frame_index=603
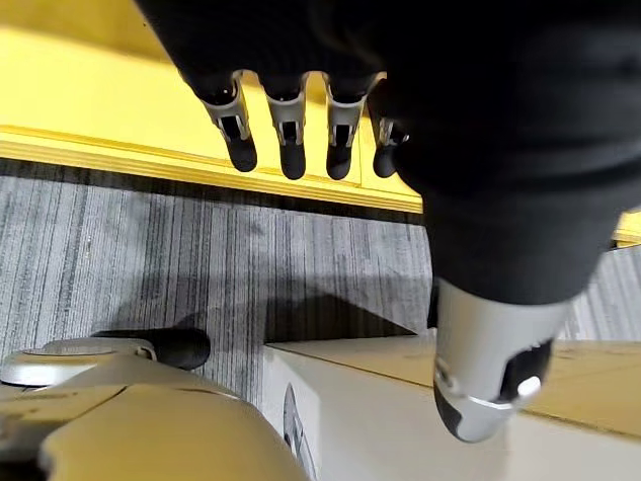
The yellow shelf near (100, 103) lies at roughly 39.1 centimeters from the camera.
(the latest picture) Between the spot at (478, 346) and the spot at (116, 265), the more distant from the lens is the spot at (116, 265).
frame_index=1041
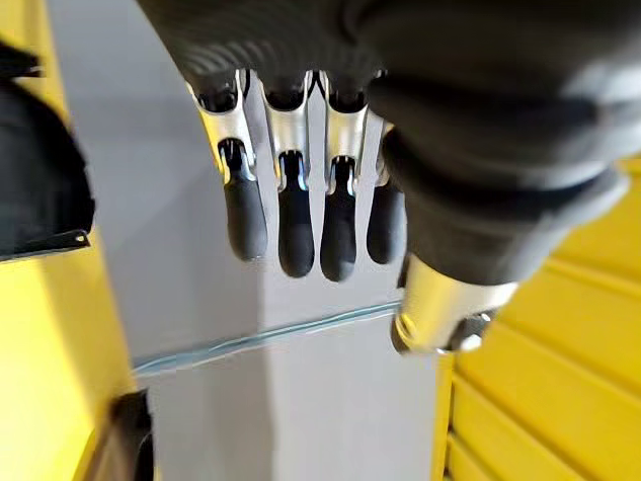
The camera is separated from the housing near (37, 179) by 24.0 centimeters.
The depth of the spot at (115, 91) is 60.2 centimeters.
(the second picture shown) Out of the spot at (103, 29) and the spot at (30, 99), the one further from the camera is the spot at (103, 29).
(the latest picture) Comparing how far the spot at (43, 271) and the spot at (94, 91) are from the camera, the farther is the spot at (94, 91).
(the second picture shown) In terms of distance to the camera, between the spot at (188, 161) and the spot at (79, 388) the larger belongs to the spot at (188, 161).
